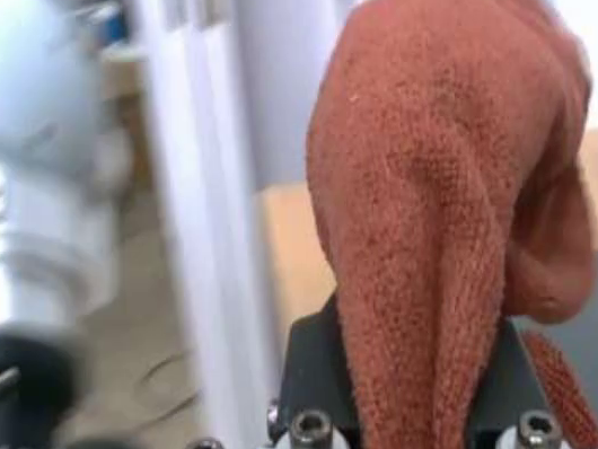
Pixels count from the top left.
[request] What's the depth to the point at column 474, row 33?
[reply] 12.7 cm
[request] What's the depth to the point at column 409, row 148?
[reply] 11.2 cm
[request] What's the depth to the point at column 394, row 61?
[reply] 12.3 cm
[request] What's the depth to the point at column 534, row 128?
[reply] 12.7 cm
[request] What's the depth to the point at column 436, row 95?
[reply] 11.6 cm
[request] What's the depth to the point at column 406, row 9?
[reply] 13.2 cm
